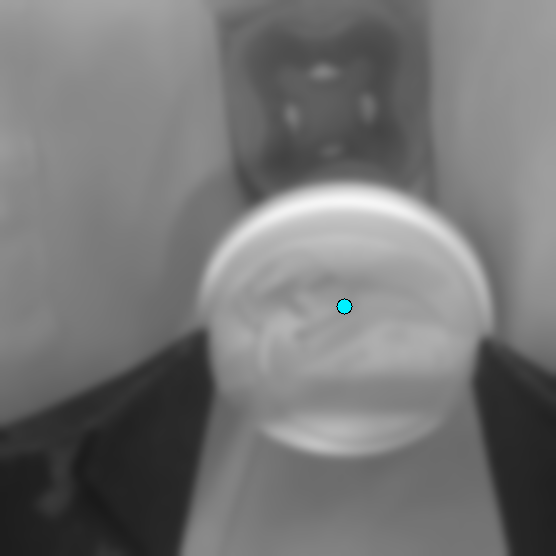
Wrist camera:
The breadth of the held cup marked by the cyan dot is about 8.1 cm.
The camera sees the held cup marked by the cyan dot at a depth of 13.5 cm.
